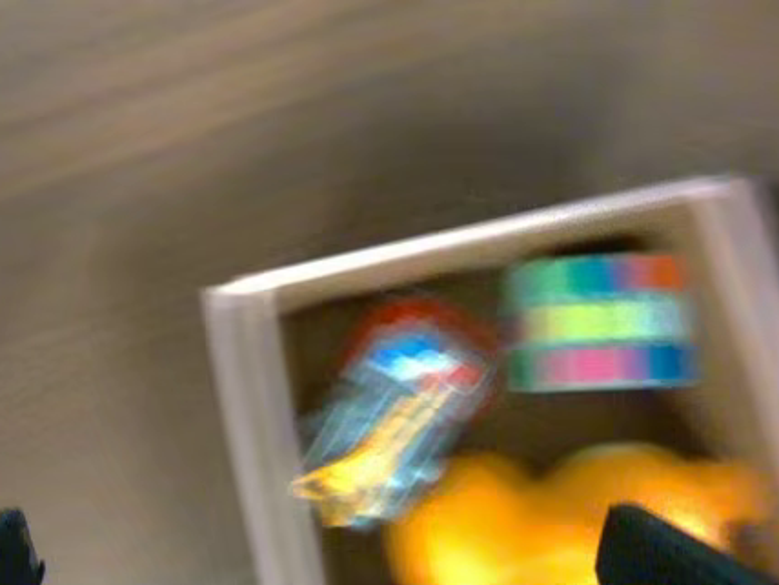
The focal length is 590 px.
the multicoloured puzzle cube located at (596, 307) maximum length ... 0.084 meters
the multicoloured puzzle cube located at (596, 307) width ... 0.057 meters
